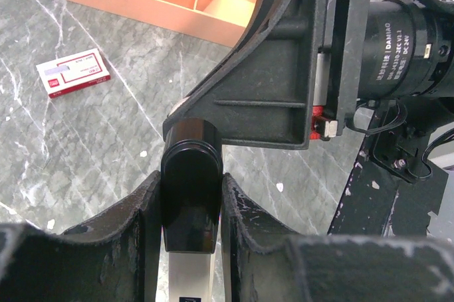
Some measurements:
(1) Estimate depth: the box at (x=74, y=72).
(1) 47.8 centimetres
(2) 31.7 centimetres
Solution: (2)
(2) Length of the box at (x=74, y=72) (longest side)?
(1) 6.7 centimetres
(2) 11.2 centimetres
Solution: (1)
